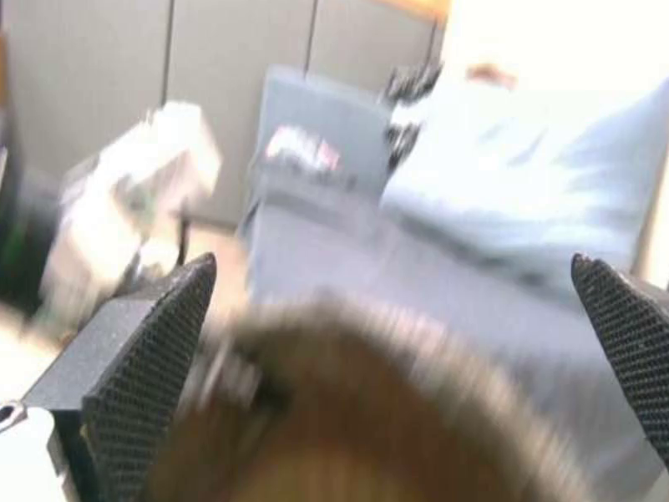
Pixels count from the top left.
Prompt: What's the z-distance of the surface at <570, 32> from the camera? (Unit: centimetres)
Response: About 104.8 cm.

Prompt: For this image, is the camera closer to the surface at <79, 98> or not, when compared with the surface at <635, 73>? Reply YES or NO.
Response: NO.

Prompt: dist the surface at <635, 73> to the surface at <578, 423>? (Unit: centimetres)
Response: About 67.2 cm.

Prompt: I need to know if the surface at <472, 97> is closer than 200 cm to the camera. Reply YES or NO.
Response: YES.

